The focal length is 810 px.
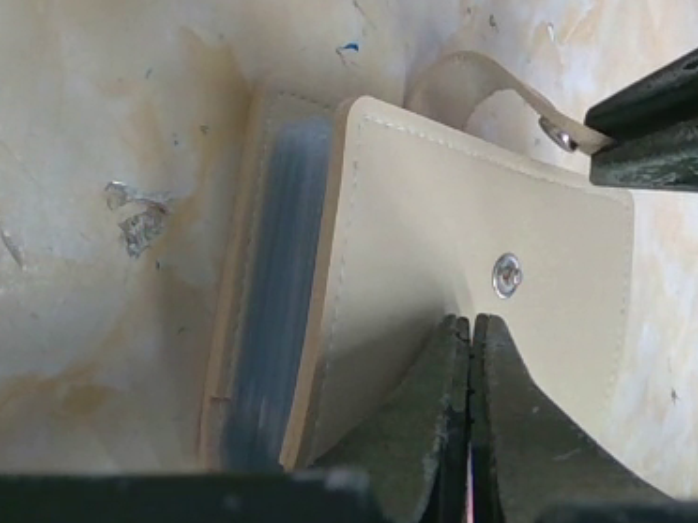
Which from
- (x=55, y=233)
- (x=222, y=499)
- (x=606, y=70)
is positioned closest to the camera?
(x=222, y=499)

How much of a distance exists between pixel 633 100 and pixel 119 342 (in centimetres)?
9.8

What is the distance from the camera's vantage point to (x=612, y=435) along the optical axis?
0.268m

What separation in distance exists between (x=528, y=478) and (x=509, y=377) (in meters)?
0.033

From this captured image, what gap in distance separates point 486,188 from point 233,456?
6.7 cm

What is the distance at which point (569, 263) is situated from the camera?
0.179 meters

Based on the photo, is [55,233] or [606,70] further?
[606,70]

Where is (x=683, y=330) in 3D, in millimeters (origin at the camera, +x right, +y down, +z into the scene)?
(136, 28, 313)

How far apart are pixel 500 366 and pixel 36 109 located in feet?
0.242

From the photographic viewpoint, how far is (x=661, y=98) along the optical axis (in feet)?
0.460

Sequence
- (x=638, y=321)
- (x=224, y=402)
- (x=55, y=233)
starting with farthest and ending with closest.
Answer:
1. (x=638, y=321)
2. (x=224, y=402)
3. (x=55, y=233)

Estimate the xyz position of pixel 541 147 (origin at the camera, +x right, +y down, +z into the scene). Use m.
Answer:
(0.054, -0.032, 0.220)

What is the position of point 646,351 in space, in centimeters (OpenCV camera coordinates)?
(10.9, 3.3, 28.6)

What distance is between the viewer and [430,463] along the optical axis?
0.267 feet

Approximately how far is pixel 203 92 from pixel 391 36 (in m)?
0.051

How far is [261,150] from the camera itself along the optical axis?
0.148 metres

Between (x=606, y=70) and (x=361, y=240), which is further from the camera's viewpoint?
(x=606, y=70)

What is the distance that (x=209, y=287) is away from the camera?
0.468 feet

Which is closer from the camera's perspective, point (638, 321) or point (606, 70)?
point (606, 70)

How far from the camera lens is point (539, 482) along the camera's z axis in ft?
0.243

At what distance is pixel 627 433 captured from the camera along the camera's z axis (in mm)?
277

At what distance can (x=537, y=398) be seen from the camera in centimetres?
10.0

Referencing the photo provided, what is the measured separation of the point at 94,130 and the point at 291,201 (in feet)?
0.129
